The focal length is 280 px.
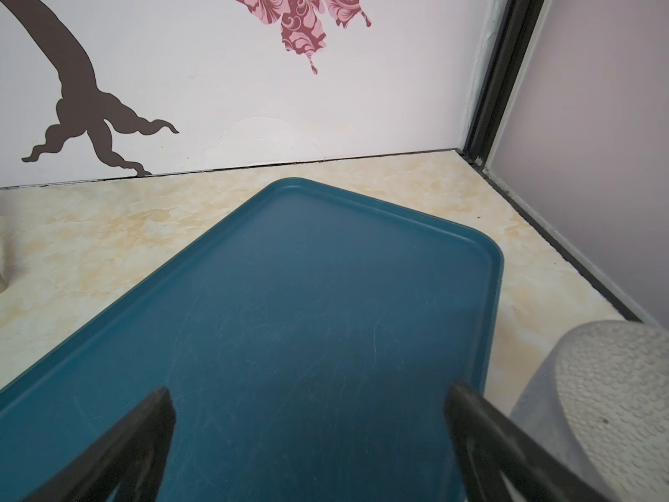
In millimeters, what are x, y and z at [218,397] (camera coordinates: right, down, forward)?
(-78, 91, 185)

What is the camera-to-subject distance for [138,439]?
0.074m

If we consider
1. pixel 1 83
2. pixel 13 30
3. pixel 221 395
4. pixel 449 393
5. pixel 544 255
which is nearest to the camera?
pixel 449 393

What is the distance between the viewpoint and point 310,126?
1.454 ft

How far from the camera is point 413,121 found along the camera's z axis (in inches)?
18.26

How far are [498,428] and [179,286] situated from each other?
0.255 metres

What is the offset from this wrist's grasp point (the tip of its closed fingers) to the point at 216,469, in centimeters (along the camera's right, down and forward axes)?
(-5.7, 6.9, 6.3)

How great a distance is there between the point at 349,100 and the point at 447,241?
0.264 metres

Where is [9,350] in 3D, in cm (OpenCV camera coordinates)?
(-26.3, 7.6, 20.7)

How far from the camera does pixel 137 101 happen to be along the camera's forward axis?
0.386 metres

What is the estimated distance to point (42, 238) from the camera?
0.996ft

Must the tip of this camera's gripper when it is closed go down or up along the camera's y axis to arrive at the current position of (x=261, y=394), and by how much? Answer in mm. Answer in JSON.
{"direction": "down", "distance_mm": 43}

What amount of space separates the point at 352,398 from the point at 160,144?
0.449 m

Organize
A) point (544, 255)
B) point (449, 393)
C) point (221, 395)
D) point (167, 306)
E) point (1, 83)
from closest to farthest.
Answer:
point (449, 393), point (221, 395), point (167, 306), point (544, 255), point (1, 83)

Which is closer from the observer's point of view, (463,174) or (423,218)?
(423,218)

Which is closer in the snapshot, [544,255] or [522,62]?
[544,255]

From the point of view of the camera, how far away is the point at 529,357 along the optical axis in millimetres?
216

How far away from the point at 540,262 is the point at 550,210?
0.476 feet

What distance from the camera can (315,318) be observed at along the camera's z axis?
0.231 meters

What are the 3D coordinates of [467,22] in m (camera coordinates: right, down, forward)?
(0.184, -0.299, 0.399)

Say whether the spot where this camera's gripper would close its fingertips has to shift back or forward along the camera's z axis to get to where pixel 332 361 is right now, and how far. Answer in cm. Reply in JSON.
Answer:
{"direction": "forward", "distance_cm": 11.0}

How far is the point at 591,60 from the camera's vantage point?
318 millimetres

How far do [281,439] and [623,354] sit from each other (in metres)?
0.164

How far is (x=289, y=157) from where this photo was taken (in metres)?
0.465

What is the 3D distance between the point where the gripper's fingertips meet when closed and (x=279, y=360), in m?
0.116

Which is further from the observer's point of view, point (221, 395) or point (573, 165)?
point (573, 165)

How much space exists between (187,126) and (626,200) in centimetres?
54.4
